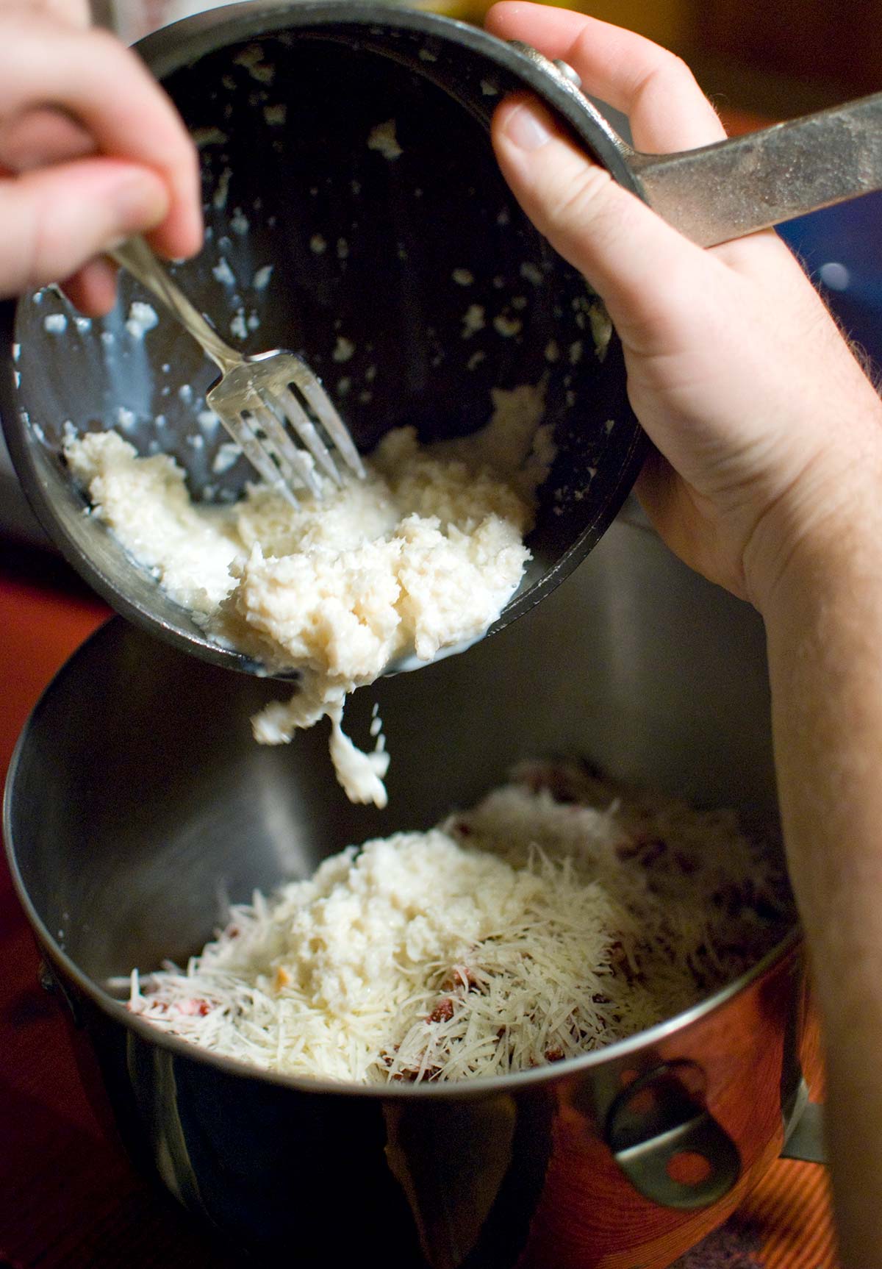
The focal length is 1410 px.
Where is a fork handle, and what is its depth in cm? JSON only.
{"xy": [173, 298], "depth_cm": 35.4}
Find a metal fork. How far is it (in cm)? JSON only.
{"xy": [258, 392], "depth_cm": 41.5}
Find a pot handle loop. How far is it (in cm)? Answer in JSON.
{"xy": [672, 1139], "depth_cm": 34.8}
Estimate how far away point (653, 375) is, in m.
0.374
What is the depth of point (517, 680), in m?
0.558
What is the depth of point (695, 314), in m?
0.364
